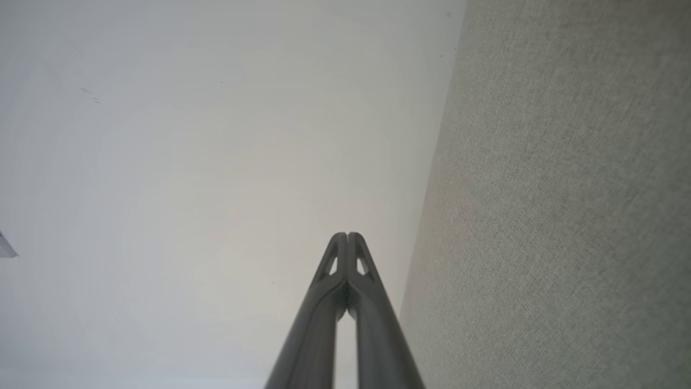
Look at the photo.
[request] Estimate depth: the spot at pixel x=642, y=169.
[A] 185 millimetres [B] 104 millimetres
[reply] [B]
